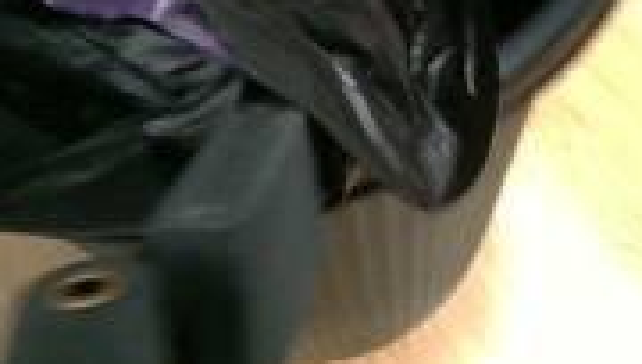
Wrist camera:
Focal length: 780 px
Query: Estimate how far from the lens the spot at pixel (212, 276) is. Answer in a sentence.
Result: From the lens, the spot at pixel (212, 276) is about 7.2 cm away.
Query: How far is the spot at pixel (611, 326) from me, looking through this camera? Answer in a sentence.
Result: The camera is separated from the spot at pixel (611, 326) by 39.5 cm.
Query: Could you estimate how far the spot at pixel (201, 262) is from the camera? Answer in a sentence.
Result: From the lens, the spot at pixel (201, 262) is about 7.2 cm away.
